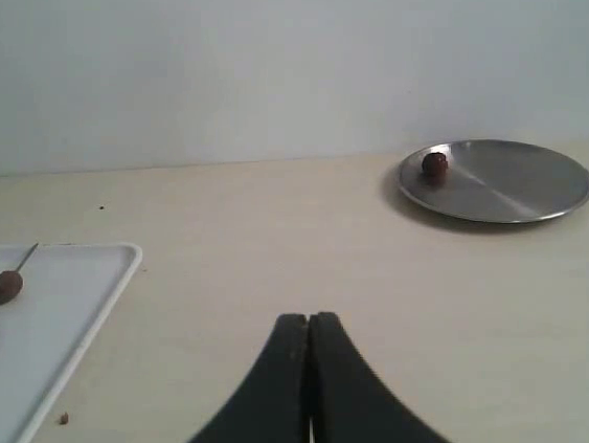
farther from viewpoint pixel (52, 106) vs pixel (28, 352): Pixel (52, 106)
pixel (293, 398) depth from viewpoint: 3 in
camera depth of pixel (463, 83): 25 in
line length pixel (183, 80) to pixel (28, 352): 15 in
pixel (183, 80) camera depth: 25 in
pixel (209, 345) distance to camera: 16 in
